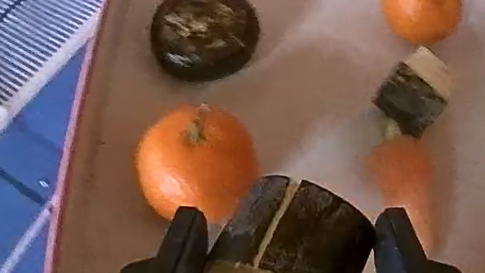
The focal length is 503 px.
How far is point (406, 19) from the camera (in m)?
0.231
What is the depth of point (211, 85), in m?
0.203
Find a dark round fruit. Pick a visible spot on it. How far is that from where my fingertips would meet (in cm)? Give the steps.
Where the fingertips would meet: at (286, 217), depth ~ 13.1 cm
Dark round fruit: at (205, 31), depth ~ 19.1 cm
Forward = object depth - fingertip depth = 19.1 - 13.1 = 6.0 cm
Right of the fingertips ~ -3.2 cm
Down from the fingertips ~ -5.6 cm
Distance = sqrt(forward**2 + right**2 + down**2) = sqrt(6.0**2 + (-3.2)**2 + (-5.6)**2) = 8.8 cm
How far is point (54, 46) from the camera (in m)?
0.200
